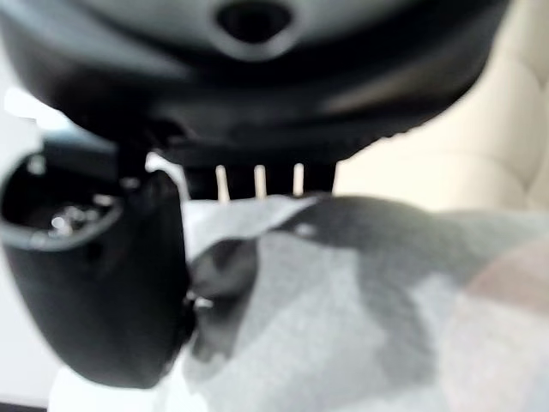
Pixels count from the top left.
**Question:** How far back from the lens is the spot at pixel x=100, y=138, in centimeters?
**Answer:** Depth: 6.1 cm.

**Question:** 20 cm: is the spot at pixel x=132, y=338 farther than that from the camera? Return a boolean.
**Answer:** False

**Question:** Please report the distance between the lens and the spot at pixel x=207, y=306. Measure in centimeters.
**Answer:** That's 9.7 cm.

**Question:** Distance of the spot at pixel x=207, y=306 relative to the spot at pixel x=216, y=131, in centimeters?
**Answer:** Approximately 6.6 cm.

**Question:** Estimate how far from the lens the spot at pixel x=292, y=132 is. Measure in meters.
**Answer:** Close to 0.064 m.

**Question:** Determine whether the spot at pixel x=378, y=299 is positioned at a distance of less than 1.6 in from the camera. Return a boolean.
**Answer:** False

